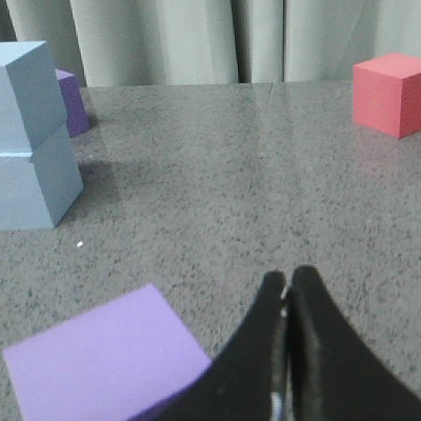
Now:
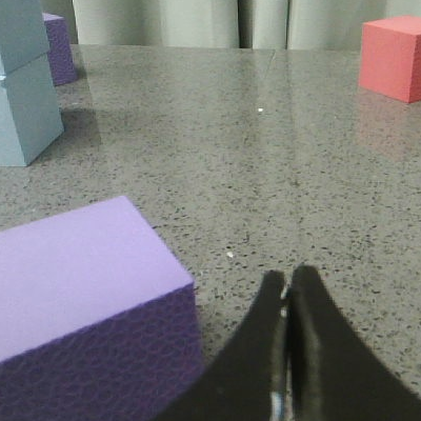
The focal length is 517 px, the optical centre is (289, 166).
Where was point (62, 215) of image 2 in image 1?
[102, 306]
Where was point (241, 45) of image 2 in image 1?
[240, 78]
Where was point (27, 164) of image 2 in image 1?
[55, 226]
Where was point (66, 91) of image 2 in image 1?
[81, 142]
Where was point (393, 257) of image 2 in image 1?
[386, 305]
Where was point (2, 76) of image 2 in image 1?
[29, 153]
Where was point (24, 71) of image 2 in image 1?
[48, 144]
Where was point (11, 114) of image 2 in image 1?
[38, 184]
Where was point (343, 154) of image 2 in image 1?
[340, 198]
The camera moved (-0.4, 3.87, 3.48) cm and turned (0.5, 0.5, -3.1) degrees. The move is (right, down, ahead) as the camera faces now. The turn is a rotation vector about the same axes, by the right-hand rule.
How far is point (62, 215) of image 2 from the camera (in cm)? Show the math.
Match in image 1: (102, 306)
Lens distortion: small
Corrected for the turn = (102, 306) rotated by (-0.5, -0.5, 3.1) degrees = (89, 301)
Disparity in y = 301 - 215 = 86 px
Pixels from centre = 301 - 166 = 135 px
Depth = (focal length * move down - pixels from centre * move ahead) / disparity = (517 * 3.87 - 135 * 3.48) / 86 = (2000.79 - 469.8) / 86 = 1530.99 / 86 = 17.8 cm
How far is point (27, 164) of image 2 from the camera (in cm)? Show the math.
Match in image 1: (55, 226)
Lens distortion: small
Corrected for the turn = (55, 226) rotated by (-0.5, -0.5, 3.1) degrees = (46, 218)
Disparity in y = 218 - 164 = 54 px
Pixels from centre = 218 - 166 = 52 px
Depth = (focal length * move down - pixels from centre * move ahead) / disparity = (517 * 3.87 - 52 * 3.48) / 54 = (2000.79 - 180.96) / 54 = 1819.83 / 54 = 33.7 cm
